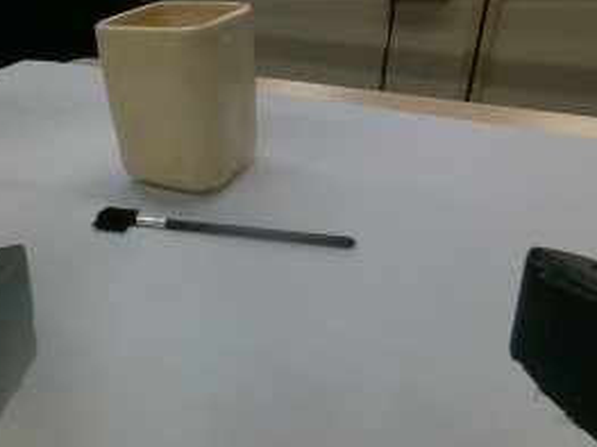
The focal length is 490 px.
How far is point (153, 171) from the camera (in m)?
0.340
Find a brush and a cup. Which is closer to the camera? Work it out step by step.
Brush: pixel (119, 218), depth ≈ 31.7 cm
Cup: pixel (175, 46), depth ≈ 27.9 cm
Comparison: 27.9 < 31.7
Closer to the camera: cup
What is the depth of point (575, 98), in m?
1.308
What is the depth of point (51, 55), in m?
1.151
